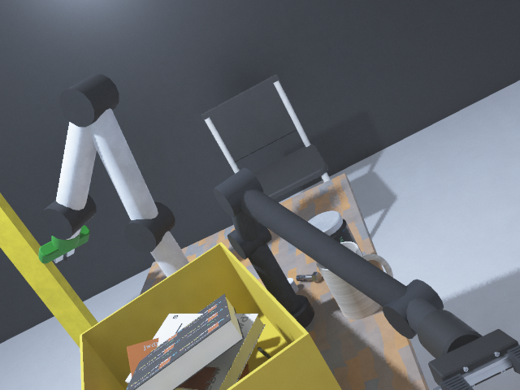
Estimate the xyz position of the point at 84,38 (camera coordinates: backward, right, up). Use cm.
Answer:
(-307.4, -101.2, 90.4)

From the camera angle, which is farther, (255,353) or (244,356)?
(255,353)

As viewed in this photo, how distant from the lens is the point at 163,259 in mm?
1231

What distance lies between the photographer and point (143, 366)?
29.50 inches

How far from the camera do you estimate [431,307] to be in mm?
633

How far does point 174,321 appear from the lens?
86.9 cm

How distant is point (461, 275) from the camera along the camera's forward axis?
6.522ft

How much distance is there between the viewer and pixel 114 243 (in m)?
3.525

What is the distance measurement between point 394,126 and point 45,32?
7.092 ft

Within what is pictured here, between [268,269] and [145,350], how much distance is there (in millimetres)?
237

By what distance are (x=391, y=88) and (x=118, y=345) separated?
271.3 centimetres

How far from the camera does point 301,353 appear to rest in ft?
2.072

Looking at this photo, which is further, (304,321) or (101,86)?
(101,86)

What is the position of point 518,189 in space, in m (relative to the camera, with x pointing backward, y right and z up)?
(-2.291, 1.115, 0.023)

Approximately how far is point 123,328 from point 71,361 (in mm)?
2244

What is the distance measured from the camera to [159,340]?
0.846 metres

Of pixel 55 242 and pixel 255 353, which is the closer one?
pixel 255 353

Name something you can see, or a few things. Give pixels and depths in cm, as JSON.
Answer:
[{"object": "book", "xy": [189, 348], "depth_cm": 65.4}]
